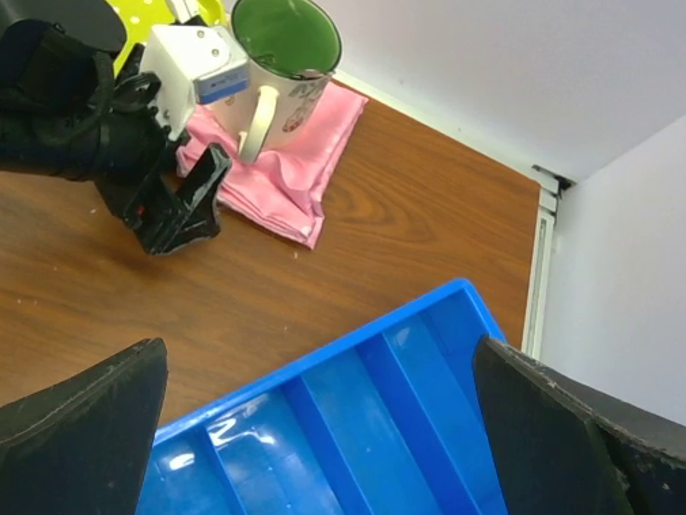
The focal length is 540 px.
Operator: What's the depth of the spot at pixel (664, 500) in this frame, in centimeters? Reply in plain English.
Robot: Measured from the camera, the spot at pixel (664, 500) is 6.6 centimeters away.
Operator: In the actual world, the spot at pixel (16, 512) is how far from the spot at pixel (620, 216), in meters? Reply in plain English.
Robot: The spot at pixel (16, 512) and the spot at pixel (620, 216) sit about 0.662 meters from each other.
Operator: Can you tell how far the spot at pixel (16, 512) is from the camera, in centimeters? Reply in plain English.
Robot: In this image, the depth of the spot at pixel (16, 512) is roughly 7.4 centimeters.
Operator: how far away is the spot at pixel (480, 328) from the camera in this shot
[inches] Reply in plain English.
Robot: Relative to the camera, the spot at pixel (480, 328) sits at a depth of 18.6 inches.
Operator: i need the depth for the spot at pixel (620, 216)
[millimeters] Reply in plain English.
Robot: The spot at pixel (620, 216) appears at a camera distance of 621 millimeters.
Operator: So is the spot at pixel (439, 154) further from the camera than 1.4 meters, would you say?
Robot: no
